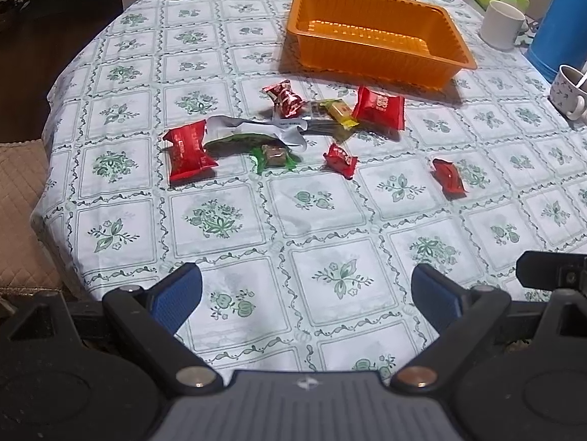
### Is the width of the big red packet under 3 in? Yes or no?
Yes.

### What 3D move in camera directions (left/right, up/down, forward/back) takes the big red packet at [378, 106] to the position of the small red candy at [340, 159]? Give it in inches.
2.0 in left, 2.6 in down and 1.4 in back.

### From the big red packet at [378, 106], in which camera directions and by how much does the blue thermos at [579, 2] lie? Left/right, up/down, forward/back please. Give it in inches.
17.2 in right, 9.8 in up and 3.4 in forward.

### Relative to where the empty orange tray at [438, 18] is, is the small red candy closer to the lens or farther from it?
Closer.

### Going by the photo, to move the blue thermos to where the empty orange tray at [438, 18] is, would you go right or left?
Left.

